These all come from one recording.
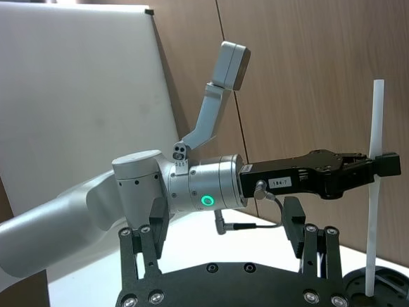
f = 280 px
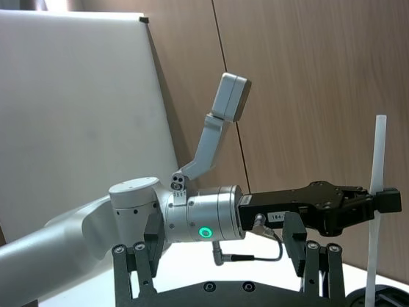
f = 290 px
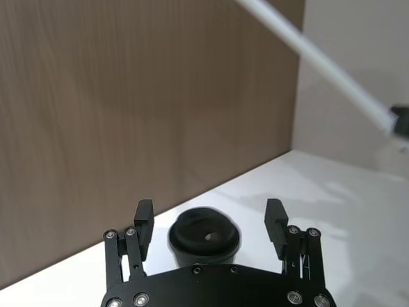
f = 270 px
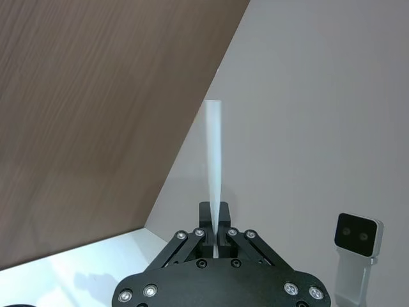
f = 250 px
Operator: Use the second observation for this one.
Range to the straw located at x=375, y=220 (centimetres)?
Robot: Estimated at 25.8 centimetres.
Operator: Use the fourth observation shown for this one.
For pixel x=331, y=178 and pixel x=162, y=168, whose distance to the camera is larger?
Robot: Pixel x=162, y=168 is more distant.
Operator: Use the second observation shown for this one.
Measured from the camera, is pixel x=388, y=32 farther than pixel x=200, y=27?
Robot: no
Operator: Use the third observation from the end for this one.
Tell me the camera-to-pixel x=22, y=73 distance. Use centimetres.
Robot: I'd say 73.1 centimetres.
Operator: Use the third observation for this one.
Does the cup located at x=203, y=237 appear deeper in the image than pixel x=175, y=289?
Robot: yes
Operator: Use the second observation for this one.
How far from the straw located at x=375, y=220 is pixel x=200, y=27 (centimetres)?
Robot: 59.5 centimetres
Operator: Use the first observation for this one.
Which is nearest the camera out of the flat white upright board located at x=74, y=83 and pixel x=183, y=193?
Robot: It looks like pixel x=183, y=193 is nearer.
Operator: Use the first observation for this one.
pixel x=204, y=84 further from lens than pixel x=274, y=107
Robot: yes
